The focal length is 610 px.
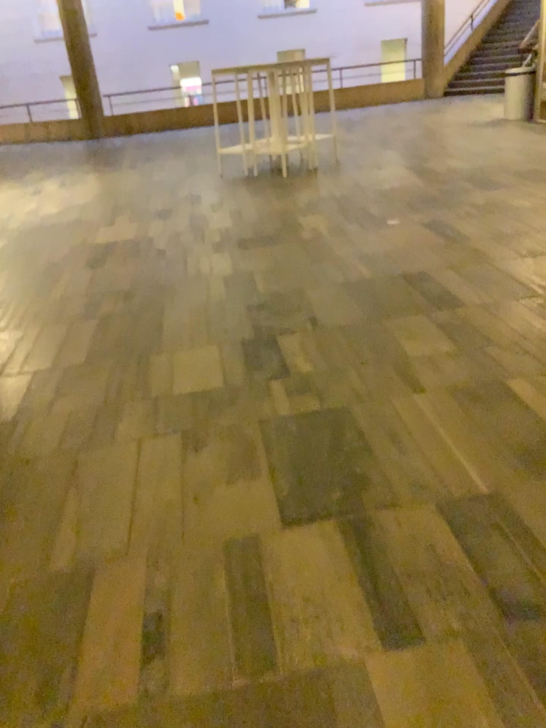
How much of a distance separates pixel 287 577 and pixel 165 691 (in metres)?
0.40

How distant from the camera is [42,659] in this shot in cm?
142

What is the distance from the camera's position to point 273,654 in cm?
136

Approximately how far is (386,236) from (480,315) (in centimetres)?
159

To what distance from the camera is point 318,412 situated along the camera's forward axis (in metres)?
2.29

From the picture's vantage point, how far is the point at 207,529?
1.76m

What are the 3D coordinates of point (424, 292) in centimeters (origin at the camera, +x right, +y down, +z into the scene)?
(82, -34, 329)

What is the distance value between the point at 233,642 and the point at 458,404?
48.4 inches

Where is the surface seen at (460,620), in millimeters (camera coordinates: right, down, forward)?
(431, 602, 1393)

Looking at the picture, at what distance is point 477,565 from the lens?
5.02 feet

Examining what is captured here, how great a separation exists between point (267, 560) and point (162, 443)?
2.38ft

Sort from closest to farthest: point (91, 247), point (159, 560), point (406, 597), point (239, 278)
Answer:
point (406, 597), point (159, 560), point (239, 278), point (91, 247)

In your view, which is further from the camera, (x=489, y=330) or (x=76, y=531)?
(x=489, y=330)

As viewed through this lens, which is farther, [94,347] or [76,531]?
[94,347]

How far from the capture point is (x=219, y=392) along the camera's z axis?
2.51 m

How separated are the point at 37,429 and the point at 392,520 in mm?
1426

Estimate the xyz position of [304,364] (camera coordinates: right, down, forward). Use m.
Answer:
(0.14, 0.03, 2.66)

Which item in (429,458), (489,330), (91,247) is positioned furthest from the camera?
(91,247)

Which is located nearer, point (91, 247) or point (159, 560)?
point (159, 560)

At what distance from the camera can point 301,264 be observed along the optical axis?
397 centimetres

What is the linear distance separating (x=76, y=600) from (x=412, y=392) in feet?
4.54

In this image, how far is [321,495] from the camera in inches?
72.6

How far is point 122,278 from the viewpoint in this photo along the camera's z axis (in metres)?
4.01
